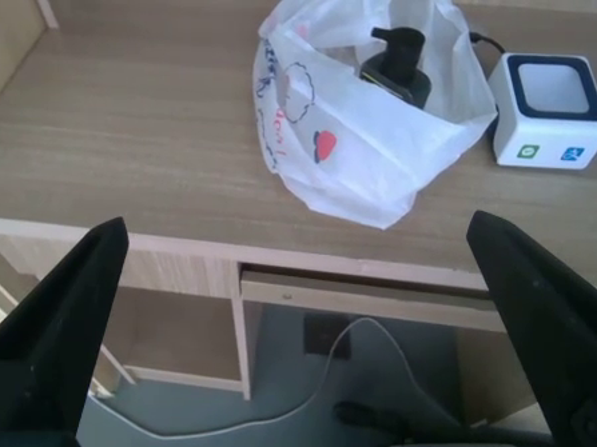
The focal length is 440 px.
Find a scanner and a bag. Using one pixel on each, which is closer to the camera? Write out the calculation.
Scanner: pixel (552, 111), depth ≈ 42.8 cm
Bag: pixel (362, 134), depth ≈ 34.8 cm
Comparison: 34.8 < 42.8
Closer to the camera: bag
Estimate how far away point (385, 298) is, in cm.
46.4
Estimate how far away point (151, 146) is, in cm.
47.4
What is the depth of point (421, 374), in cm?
101.5
